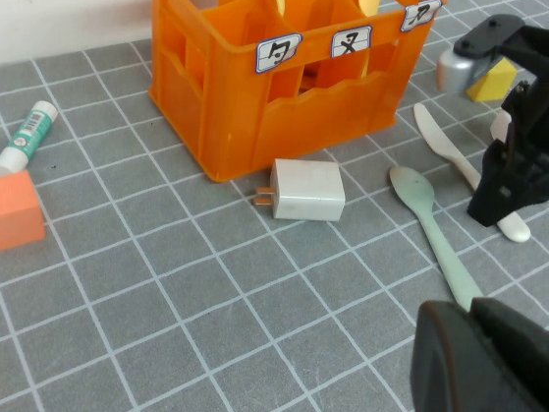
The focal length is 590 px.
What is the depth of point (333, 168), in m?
0.49
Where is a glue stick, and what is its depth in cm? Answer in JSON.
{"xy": [13, 160], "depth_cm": 46.6}
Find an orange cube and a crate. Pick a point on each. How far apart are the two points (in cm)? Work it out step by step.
Orange cube: at (11, 207), depth ≈ 40.9 cm
Crate: at (248, 99), depth ≈ 44.7 cm
Difference across the image ≈ 18.3 cm
Depth difference = 44.7 − 40.9 = 3.8 cm
Distance = √(difference across the image² + depth difference²) = √(18.3² + 3.8²) = 18.7 cm
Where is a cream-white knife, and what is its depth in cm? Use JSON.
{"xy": [515, 229], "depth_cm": 48.8}
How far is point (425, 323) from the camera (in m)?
0.11
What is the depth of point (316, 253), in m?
0.46
